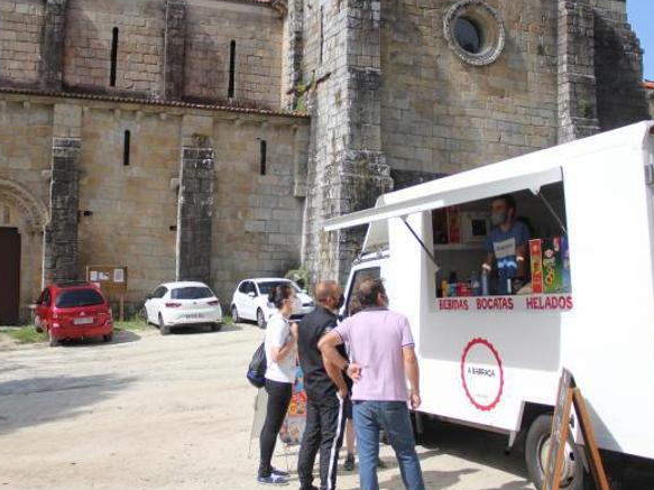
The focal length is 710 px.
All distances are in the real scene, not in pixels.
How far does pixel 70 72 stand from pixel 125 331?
9233mm

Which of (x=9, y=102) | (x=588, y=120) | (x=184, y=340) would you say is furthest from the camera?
(x=588, y=120)

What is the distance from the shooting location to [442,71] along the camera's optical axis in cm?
2195

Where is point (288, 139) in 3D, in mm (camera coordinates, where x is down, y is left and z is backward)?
(-3345, 1220, -22582)

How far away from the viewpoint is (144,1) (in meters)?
23.4

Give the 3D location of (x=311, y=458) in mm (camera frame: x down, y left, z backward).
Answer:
(1744, 132, -5850)

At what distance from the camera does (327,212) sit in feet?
65.9

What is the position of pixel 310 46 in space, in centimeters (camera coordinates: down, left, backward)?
(-639, 55, -2296)

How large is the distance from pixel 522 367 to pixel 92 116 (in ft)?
58.2

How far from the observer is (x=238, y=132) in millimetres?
22063

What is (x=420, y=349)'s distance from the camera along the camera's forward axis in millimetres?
6924

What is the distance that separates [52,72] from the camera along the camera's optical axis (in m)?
21.8

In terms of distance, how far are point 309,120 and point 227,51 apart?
4397mm

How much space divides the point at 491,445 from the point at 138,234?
50.1 feet

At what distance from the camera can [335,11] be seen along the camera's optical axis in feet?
68.5

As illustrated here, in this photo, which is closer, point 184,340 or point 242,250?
point 184,340

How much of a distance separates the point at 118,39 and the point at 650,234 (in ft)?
70.5

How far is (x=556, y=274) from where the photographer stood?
5757mm

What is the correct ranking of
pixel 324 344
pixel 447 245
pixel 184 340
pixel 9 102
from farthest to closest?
pixel 9 102 → pixel 184 340 → pixel 447 245 → pixel 324 344

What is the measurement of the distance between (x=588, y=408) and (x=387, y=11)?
1794cm

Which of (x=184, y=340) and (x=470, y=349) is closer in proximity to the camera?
(x=470, y=349)

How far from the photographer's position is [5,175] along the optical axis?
1977 centimetres

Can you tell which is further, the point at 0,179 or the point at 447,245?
the point at 0,179
